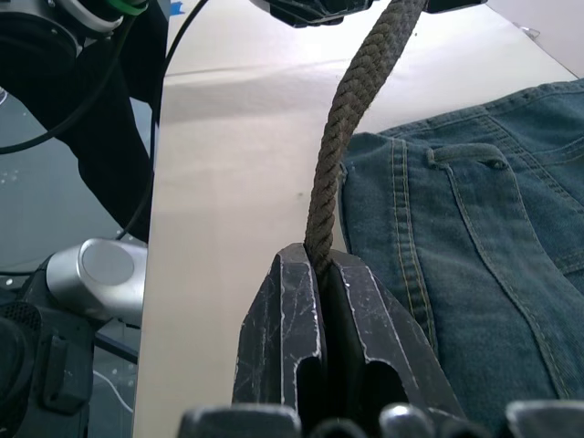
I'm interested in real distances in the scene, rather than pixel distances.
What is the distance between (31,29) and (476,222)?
0.341m

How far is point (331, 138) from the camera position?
0.087 m

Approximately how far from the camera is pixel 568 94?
0.296 metres

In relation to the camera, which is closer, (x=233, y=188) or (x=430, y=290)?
(x=430, y=290)

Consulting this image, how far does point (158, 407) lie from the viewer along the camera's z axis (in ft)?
0.585

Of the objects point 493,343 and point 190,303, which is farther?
point 190,303

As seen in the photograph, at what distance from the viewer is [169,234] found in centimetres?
24.3

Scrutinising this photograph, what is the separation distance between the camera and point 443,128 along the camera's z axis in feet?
0.945

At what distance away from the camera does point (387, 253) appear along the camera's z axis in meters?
0.211

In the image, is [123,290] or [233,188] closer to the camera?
[233,188]

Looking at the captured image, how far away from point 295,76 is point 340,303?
0.326m

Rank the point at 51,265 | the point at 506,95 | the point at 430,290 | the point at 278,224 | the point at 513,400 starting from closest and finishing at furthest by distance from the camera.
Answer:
the point at 513,400 → the point at 430,290 → the point at 278,224 → the point at 506,95 → the point at 51,265

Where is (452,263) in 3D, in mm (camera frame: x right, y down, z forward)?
(88, 25, 198)

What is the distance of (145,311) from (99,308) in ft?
0.721

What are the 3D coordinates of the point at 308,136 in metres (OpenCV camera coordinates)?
(0.013, -0.067, 0.296)

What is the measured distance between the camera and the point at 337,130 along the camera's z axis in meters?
0.086

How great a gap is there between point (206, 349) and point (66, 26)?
268mm

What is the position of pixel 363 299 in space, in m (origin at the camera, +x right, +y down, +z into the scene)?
(0.013, 0.015, 0.067)

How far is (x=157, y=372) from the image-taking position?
18.9 cm

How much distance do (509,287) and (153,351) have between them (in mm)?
191

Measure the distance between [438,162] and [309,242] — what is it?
0.627 feet

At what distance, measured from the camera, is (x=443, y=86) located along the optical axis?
0.326 meters

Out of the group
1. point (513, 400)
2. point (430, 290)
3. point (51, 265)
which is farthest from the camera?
point (51, 265)
